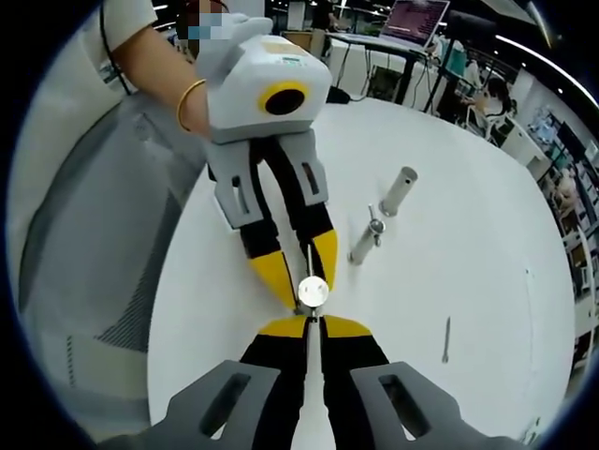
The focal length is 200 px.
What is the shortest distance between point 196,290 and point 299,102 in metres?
0.18

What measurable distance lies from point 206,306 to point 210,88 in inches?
6.93

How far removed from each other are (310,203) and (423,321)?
0.16 metres

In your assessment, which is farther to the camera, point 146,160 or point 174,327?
point 146,160

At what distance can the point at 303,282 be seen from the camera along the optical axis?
12.0cm

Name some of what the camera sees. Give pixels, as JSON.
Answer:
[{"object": "thin cotter pin", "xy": [314, 312]}]

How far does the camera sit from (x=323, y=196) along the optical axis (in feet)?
0.47

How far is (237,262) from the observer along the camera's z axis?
185 mm

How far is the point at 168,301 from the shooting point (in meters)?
0.15

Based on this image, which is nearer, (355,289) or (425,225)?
(355,289)

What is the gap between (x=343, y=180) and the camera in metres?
0.25

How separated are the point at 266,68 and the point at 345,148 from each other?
0.24 m

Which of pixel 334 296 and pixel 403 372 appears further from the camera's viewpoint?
pixel 334 296

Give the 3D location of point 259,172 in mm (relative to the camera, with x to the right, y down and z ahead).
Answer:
(-65, -74, 248)

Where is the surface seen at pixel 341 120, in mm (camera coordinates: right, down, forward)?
(61, -209, 338)

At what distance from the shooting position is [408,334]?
0.16m

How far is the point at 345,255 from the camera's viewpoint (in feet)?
0.65

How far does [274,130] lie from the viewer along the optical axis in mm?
122
